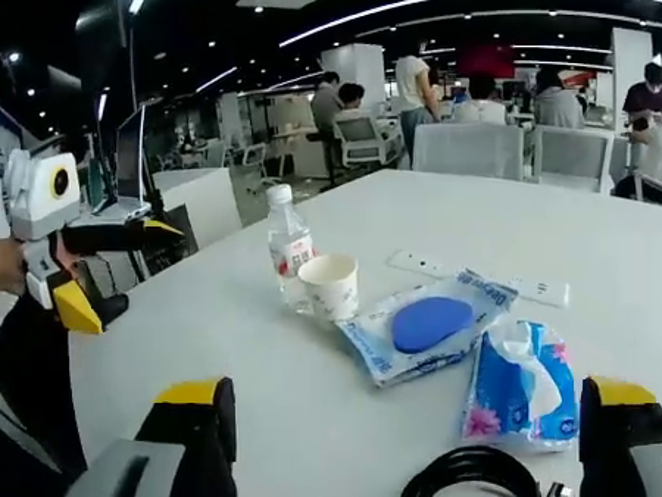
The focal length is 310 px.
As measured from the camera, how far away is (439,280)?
0.461 metres

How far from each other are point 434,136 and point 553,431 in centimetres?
119.4

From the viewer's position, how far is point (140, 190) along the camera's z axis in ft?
2.183

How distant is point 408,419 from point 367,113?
290.1 cm

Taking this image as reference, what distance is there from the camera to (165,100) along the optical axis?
5.150m

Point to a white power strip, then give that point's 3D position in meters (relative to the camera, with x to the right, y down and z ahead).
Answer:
[539,291], at (0.295, 0.065, 0.373)

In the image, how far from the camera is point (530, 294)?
14.67 inches

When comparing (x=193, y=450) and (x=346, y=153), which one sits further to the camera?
(x=346, y=153)

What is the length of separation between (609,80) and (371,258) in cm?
554.3

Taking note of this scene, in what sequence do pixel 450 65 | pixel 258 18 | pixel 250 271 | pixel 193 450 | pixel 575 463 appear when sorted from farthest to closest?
pixel 450 65 > pixel 258 18 > pixel 250 271 > pixel 575 463 > pixel 193 450

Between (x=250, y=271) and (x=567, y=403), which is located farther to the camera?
(x=250, y=271)

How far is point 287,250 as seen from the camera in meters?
0.404

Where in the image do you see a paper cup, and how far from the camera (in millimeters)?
[330,284], 358 millimeters

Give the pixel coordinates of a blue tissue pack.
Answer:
[525,385]

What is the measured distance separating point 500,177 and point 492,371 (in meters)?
1.025

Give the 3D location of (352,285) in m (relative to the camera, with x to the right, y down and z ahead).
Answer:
(0.025, 0.045, 0.373)

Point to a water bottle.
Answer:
(290, 238)

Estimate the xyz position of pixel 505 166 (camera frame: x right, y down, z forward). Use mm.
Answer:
(656, -320, 1032)

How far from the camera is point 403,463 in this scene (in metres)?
0.219

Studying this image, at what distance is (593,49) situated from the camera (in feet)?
10.234

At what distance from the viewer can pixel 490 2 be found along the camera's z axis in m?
3.146
